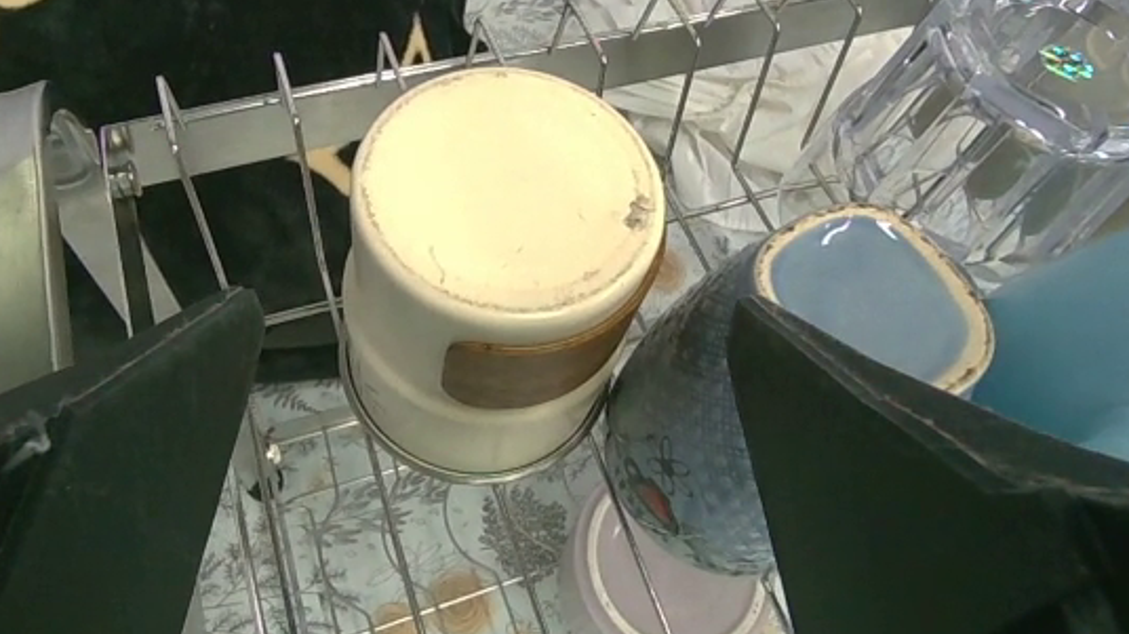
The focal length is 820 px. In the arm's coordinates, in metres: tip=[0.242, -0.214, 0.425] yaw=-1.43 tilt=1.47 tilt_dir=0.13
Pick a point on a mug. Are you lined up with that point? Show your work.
Mug: pixel (506, 196)
Going straight down, the gripper lands at: (483, 312)
Error right in the picture ≈ 0.004 m
Error up in the picture ≈ 0.025 m
Picture right, in the arm's axes = (cos(yaw), sin(yaw)) = (cos(-1.43), sin(-1.43)) = (0.140, -0.990)
Picture up, in the arm's axes = (-sin(yaw), cos(yaw)) = (0.990, 0.140)
Move = error right × picture right + error up × picture up = 0.004 × (0.140, -0.990) + 0.025 × (0.990, 0.140) = (0.025, 0.000) m
Goal = tip + move = (0.242, -0.214) + (0.025, 0.000) = (0.267, -0.214) m
Distance to move = √(0.025² + 0.000²) = 0.025 m
Lined up (within 0.02 m)? 0.025 ≥ 0.02, so no
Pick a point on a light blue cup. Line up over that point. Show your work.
Light blue cup: pixel (1081, 367)
Going straight down, the gripper lands at: (483, 312)
Error right in the picture ≈ 0.116 m
Error up in the picture ≈ -0.006 m
Picture right, in the arm's axes = (cos(yaw), sin(yaw)) = (cos(-1.43), sin(-1.43)) = (0.140, -0.990)
Picture up, in the arm's axes = (-sin(yaw), cos(yaw)) = (0.990, 0.140)
Move = error right × picture right + error up × picture up = 0.116 × (0.140, -0.990) + (-0.006) × (0.990, 0.140) = (0.010, -0.116) m
Goal = tip + move = (0.242, -0.214) + (0.010, -0.116) = (0.252, -0.330) m
Distance to move = √(0.010² + (-0.116)²) = 0.116 m
Lined up before moving (within 0.02 m)? 0.116 ≥ 0.02, so no
